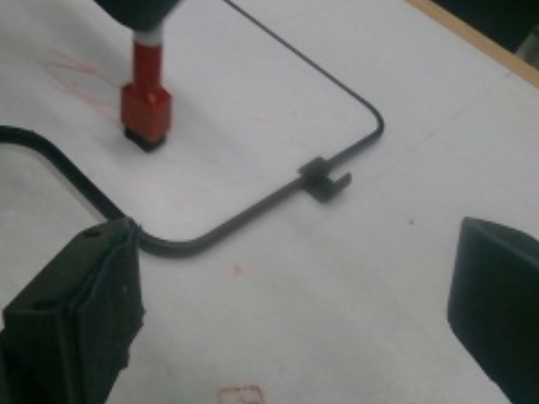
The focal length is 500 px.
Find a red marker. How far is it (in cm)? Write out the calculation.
Pixel: (145, 97)
Opposite edges: (124, 89), (163, 89)
Size in the image = 163 - 124 = 39 px
Physical size ≈ 1.5 cm
Depth = focal length × physical size / size in the image = 500 × 1.5 / 39 = 19.2 cm
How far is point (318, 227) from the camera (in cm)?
20.1
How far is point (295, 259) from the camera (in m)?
0.187
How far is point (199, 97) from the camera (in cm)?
22.6
